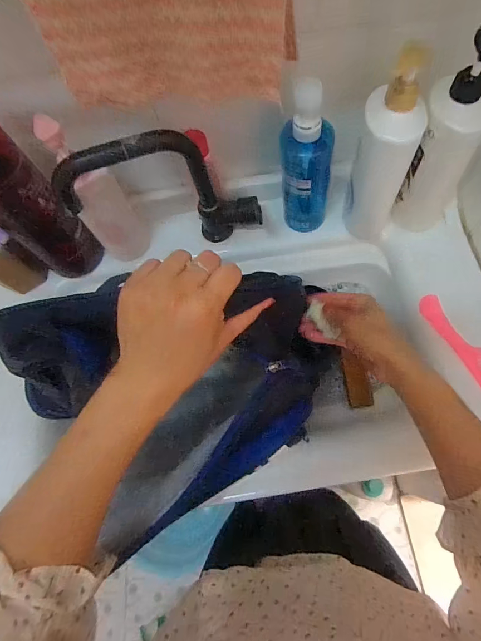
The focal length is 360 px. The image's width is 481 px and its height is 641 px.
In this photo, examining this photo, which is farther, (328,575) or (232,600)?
(328,575)

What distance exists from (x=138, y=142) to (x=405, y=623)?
0.515 metres

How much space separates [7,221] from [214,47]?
0.346 metres

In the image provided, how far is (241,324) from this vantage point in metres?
0.298

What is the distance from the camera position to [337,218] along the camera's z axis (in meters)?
0.589

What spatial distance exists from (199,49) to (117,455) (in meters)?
0.340

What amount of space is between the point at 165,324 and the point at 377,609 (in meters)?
0.292

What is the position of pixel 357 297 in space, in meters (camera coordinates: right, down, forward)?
(0.132, -0.026, 0.392)

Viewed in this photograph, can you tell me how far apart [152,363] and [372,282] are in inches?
17.43

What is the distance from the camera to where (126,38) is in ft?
0.979

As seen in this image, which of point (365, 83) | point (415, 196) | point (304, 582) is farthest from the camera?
point (415, 196)

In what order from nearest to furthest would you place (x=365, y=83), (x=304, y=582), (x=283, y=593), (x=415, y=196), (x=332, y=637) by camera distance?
(x=332, y=637)
(x=283, y=593)
(x=304, y=582)
(x=365, y=83)
(x=415, y=196)

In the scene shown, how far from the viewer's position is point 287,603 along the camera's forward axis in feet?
0.947

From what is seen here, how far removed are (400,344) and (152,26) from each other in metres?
0.356

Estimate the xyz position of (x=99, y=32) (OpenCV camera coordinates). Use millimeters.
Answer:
(-115, -237, 293)

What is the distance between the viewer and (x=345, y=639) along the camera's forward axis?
0.224 metres

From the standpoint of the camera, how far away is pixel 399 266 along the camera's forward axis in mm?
561

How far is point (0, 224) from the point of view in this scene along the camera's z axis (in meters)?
0.482

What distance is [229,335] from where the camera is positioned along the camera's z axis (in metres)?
0.294

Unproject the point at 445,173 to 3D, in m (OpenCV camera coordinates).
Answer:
(0.273, -0.197, 0.447)

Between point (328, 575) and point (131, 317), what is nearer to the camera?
point (131, 317)

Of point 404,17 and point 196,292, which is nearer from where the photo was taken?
point 196,292

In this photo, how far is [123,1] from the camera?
0.905 feet
